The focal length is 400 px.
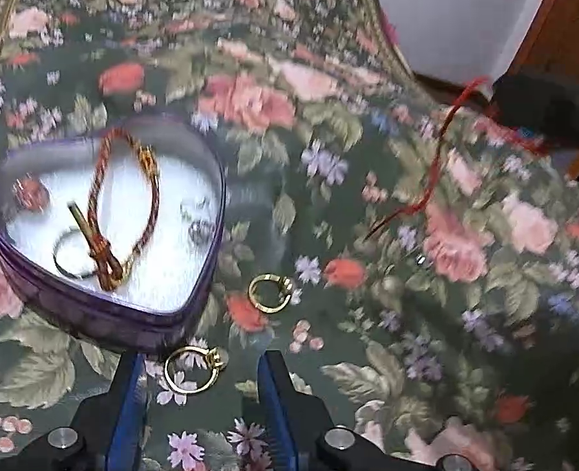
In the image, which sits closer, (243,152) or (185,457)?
(185,457)

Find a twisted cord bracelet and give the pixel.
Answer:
(126, 197)

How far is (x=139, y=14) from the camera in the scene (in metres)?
0.462

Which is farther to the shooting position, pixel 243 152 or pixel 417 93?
pixel 417 93

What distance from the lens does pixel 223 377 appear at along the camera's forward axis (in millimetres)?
145

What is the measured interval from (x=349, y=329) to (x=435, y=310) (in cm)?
6.3

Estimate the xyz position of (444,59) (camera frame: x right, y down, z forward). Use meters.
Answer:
(0.887, -0.945, 1.908)

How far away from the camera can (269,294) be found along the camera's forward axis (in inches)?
7.12

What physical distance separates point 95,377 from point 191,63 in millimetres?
197

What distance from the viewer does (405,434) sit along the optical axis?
0.153m

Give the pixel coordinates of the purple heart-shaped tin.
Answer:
(139, 316)

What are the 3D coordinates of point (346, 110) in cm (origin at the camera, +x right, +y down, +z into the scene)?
(4.1, -8.5, 26.2)

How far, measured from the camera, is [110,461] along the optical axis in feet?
0.213

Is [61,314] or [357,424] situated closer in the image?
[61,314]

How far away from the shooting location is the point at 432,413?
16.5 cm

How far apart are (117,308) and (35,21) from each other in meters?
0.433

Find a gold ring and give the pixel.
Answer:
(192, 366)

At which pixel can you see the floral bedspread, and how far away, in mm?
(430,339), 194 mm

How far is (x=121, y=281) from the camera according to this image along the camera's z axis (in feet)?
0.427

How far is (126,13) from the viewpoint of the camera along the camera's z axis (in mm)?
460

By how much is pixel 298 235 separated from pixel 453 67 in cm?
221.5
